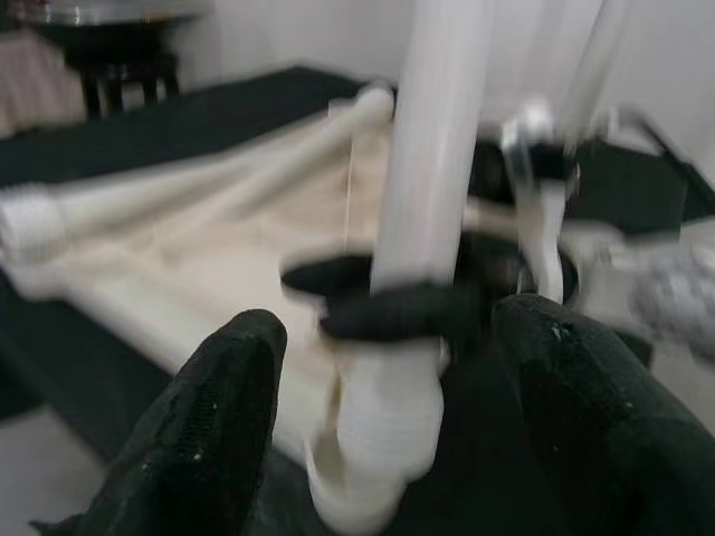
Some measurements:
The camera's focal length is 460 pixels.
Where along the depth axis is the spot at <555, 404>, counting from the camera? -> Approximately 7.2 centimetres
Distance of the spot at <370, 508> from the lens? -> Approximately 24.5 centimetres
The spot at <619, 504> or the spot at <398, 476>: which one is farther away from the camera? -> The spot at <398, 476>
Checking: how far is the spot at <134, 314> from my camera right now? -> Approximately 33.1 centimetres
